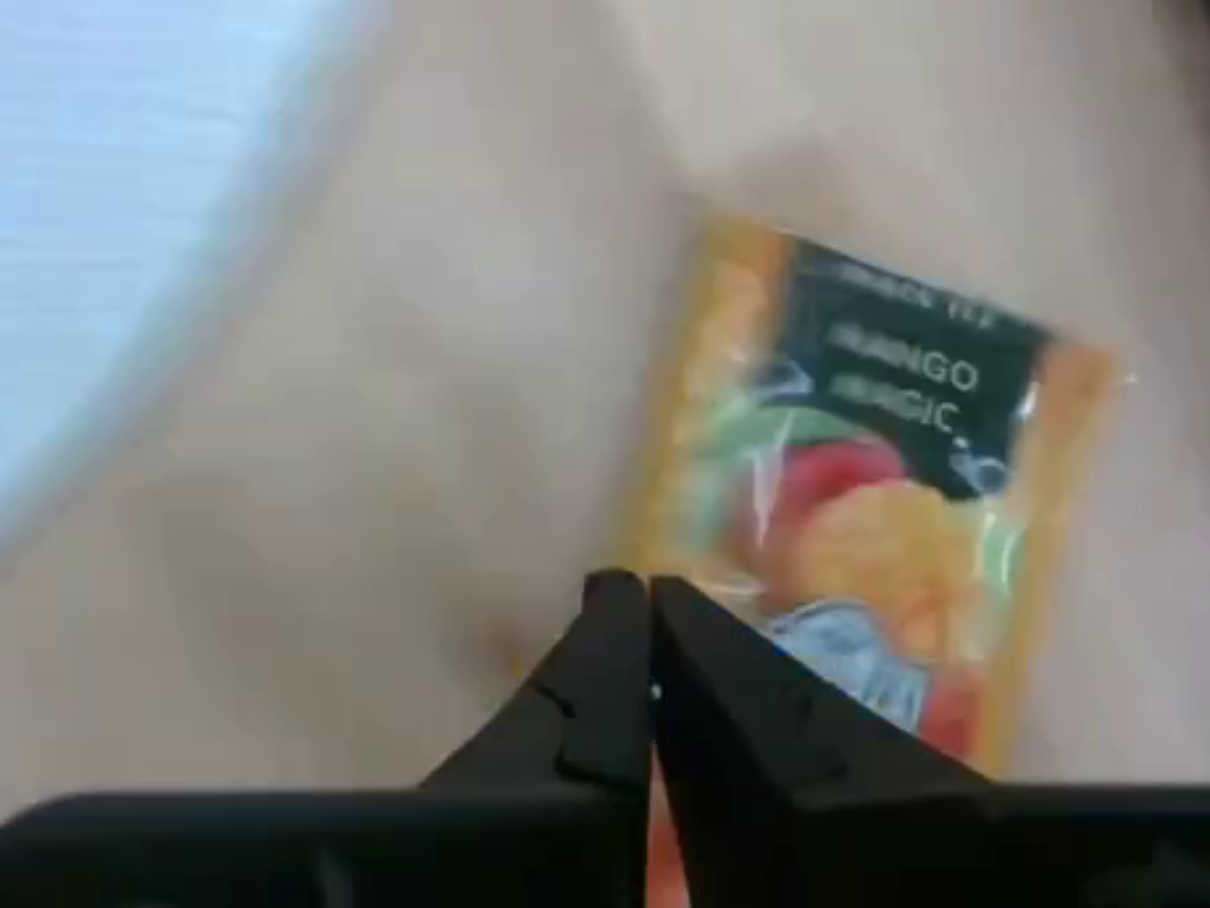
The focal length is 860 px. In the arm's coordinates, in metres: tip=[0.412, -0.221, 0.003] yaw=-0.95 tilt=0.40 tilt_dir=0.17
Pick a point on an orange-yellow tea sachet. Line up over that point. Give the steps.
Orange-yellow tea sachet: pixel (879, 482)
Going straight down, the gripper lands at: (626, 592)
Error right in the image ≈ 0.037 m
Error up in the image ≈ 0.015 m
Image right, in the arm's axes = (cos(yaw), sin(yaw)) = (cos(-0.95), sin(-0.95)) = (0.582, -0.813)
Image up, in the arm's axes = (-sin(yaw), cos(yaw)) = (0.813, 0.582)
Move = error right · image right + error up · image up = 0.037 · (0.582, -0.813) + 0.015 · (0.813, 0.582) = (0.034, -0.021) m
Target = tip + move = (0.412, -0.221) + (0.034, -0.021) = (0.446, -0.242) m
Length of the move = √(0.034² + (-0.021)²) = 0.040 m
Lined up before moving (within 0.02 m)? 0.040 ≥ 0.02, so no
